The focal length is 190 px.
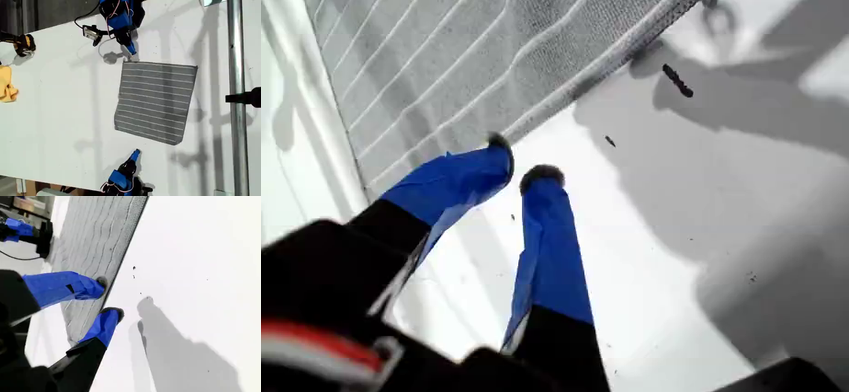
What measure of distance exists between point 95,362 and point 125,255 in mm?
121

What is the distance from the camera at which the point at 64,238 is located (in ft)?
1.32

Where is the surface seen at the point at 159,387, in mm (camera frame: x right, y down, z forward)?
(19, 62, 125)

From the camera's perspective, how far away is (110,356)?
0.597 ft

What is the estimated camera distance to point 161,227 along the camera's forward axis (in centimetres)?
15.0

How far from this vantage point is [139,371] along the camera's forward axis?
143 millimetres

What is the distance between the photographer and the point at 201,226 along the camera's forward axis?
0.12m

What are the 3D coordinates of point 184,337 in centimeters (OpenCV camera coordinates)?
(3.3, 2.7, 11.6)

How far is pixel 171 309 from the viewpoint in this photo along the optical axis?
0.13 m

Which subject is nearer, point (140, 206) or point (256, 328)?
point (256, 328)

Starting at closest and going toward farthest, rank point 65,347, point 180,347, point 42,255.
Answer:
point 180,347, point 65,347, point 42,255

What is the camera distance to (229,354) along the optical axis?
93 millimetres

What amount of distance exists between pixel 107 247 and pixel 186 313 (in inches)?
5.31

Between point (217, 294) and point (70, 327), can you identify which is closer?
point (217, 294)

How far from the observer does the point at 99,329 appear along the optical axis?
11.1 centimetres

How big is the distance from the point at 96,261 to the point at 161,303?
13.1 centimetres

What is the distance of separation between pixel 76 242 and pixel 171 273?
24.1cm

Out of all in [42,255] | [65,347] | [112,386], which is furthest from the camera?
[42,255]

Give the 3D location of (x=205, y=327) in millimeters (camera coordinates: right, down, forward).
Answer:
(42, 19, 106)

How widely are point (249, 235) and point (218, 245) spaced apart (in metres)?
0.02

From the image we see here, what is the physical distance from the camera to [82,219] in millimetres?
315

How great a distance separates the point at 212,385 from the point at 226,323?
0.03 m

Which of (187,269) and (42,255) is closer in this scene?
(187,269)
